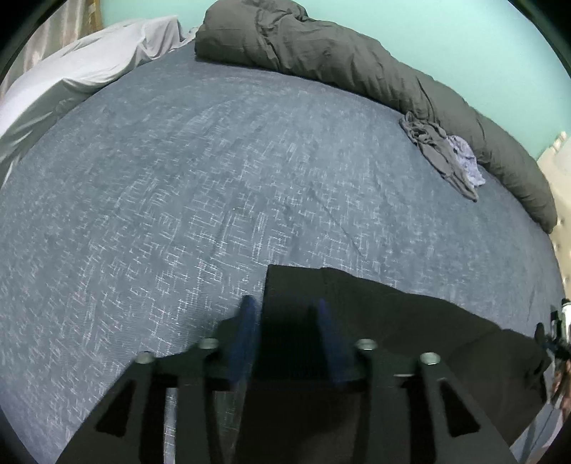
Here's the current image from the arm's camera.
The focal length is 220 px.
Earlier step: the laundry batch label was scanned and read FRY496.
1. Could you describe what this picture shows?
A dark gripper reaches toward a black piece of cloth spread on a grey-blue fabric surface, with a long dark grey roll and a small crumpled grey cloth farther back.
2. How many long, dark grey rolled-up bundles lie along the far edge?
Just one.
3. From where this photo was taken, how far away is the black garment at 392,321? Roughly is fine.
16cm.
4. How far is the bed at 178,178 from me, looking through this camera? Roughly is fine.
22cm.
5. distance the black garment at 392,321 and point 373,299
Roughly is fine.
3cm.
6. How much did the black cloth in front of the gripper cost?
Can't tell from the photo.
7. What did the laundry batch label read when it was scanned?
It read FRY496.
